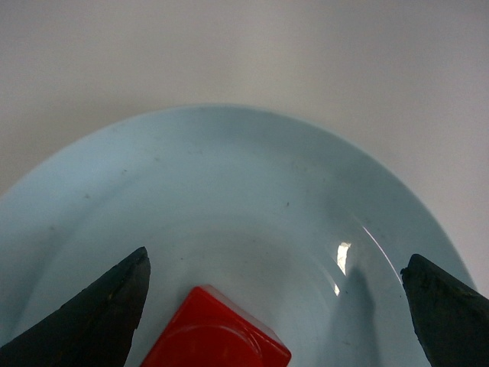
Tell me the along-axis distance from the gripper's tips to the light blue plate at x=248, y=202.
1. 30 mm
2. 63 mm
1

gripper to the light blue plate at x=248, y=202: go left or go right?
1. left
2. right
1

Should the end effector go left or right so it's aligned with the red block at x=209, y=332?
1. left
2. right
1

